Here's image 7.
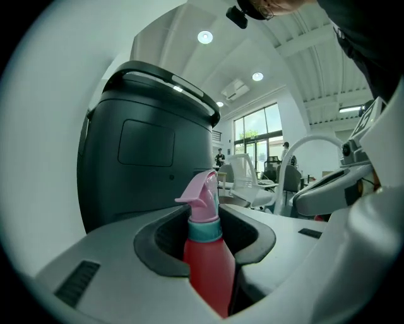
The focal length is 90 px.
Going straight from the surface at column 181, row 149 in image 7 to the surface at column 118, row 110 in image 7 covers 0.235 meters.
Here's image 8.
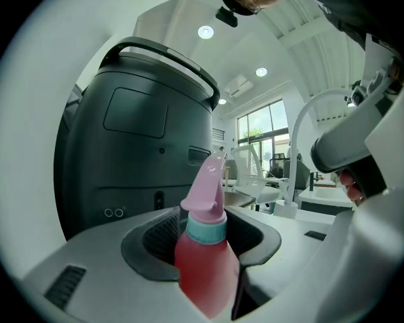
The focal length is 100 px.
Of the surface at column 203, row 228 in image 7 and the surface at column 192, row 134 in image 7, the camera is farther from the surface at column 192, row 134 in image 7.
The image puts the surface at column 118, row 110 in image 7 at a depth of 0.203 meters.
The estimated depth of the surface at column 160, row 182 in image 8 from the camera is 0.265 meters.
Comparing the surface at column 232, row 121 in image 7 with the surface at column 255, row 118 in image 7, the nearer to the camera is the surface at column 255, row 118 in image 7.
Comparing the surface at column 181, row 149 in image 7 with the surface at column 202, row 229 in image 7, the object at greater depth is the surface at column 181, row 149 in image 7.
